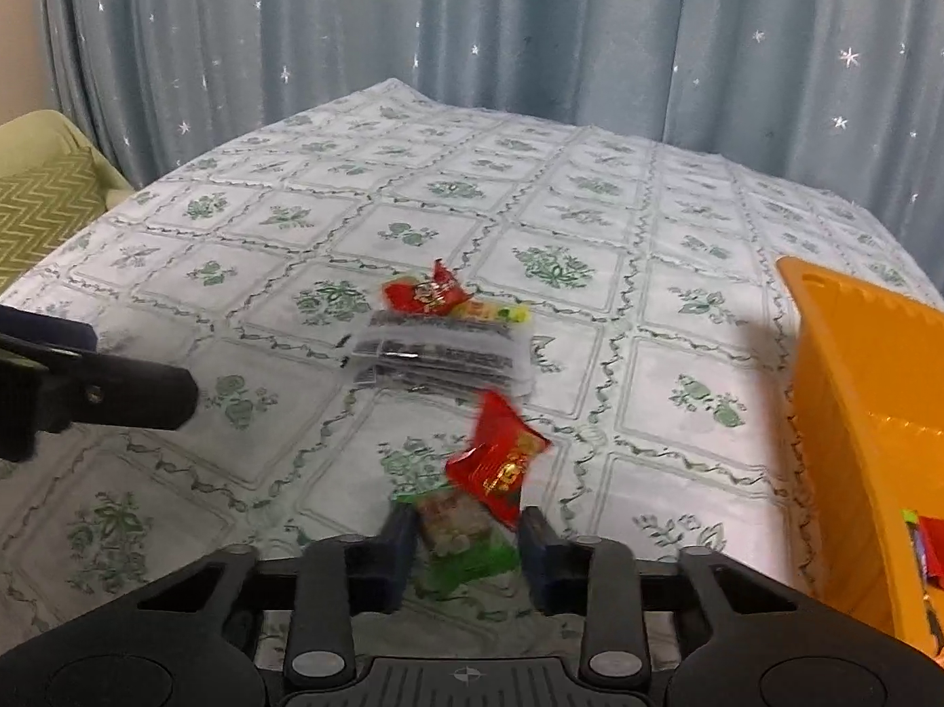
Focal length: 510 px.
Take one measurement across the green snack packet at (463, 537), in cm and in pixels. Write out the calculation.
Real size: about 2.9 cm
Endpoints: (449, 487), (476, 579)
Size in the image = sqrt((476 - 449)^2 + (579 - 487)^2) = 96 px
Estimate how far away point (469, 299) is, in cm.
26.6
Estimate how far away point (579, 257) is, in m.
0.320
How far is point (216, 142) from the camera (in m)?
0.941
